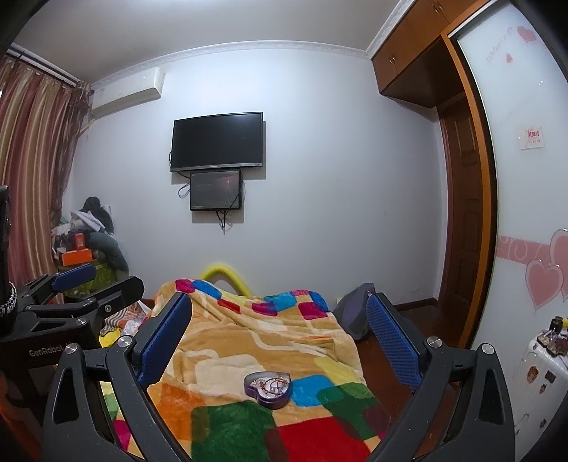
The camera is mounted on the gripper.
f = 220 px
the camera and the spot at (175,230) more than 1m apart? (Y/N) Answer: Y
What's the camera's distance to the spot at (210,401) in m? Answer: 0.3m
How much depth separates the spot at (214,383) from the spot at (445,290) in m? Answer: 1.2m
